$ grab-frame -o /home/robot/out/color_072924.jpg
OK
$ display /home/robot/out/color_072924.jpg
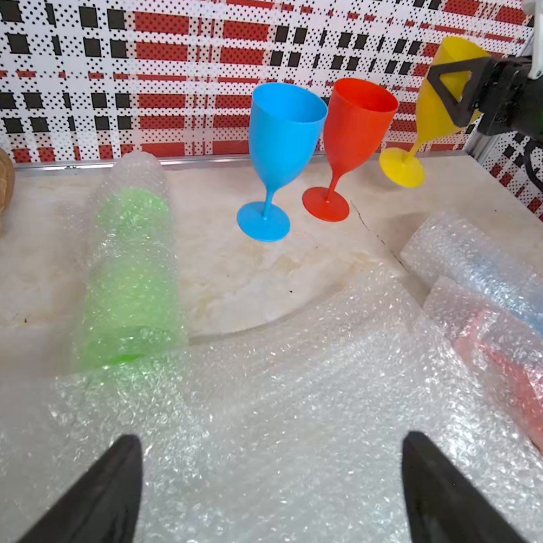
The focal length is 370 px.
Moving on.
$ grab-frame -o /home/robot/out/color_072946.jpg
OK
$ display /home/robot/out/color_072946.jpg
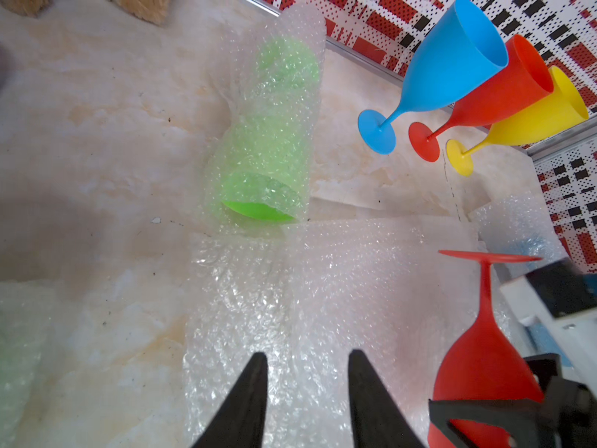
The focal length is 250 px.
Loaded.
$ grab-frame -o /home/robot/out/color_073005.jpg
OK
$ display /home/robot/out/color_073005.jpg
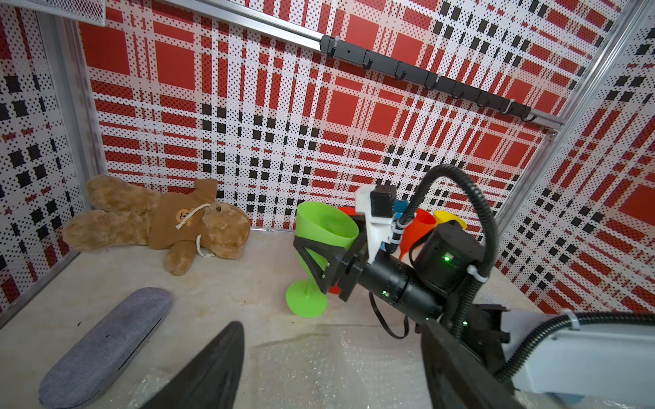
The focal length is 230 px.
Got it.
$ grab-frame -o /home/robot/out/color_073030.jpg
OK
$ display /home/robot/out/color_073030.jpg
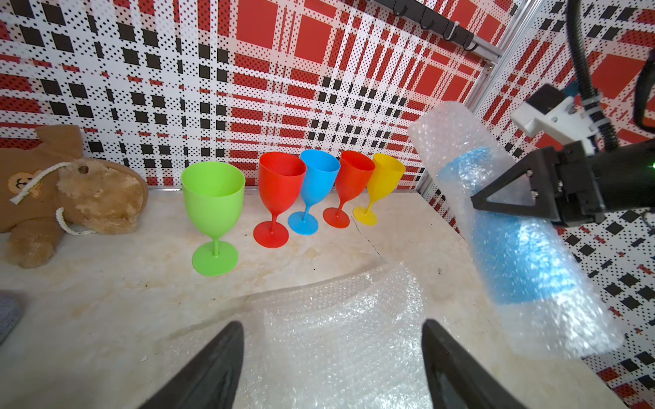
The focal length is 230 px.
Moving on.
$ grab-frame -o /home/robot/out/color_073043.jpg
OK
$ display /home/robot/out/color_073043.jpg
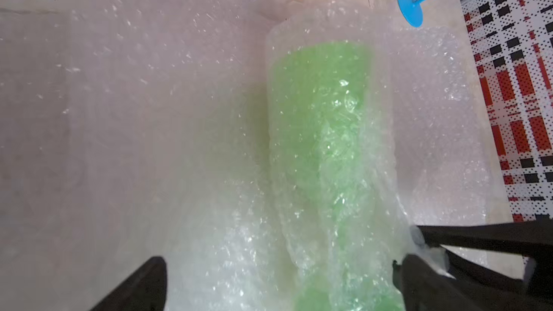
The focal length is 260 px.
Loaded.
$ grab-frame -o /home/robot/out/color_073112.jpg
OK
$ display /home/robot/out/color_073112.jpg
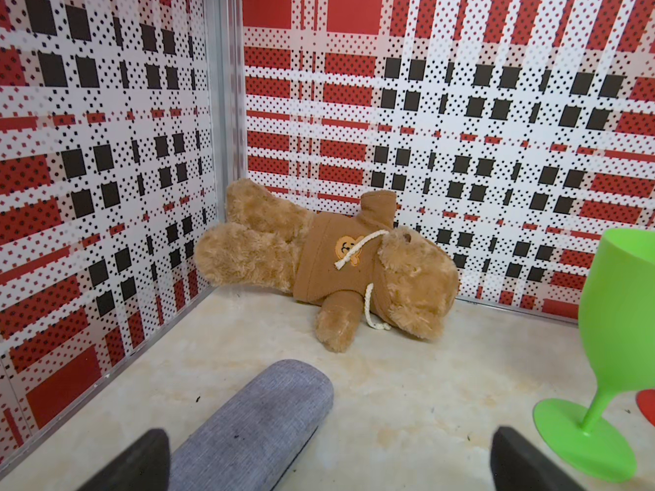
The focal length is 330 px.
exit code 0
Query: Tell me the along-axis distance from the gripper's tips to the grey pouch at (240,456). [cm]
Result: 7.3 cm
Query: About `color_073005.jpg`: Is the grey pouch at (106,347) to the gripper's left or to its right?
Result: left
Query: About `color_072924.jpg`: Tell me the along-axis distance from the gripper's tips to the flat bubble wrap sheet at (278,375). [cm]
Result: 20.3 cm
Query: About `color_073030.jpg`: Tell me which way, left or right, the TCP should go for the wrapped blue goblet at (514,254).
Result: right
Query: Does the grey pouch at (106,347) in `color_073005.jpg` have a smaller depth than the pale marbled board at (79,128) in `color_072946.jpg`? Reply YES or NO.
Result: NO
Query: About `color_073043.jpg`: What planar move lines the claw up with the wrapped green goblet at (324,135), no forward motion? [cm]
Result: right by 2.7 cm and up by 0.9 cm
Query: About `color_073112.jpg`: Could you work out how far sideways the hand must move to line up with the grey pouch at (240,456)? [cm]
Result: left by 5.6 cm
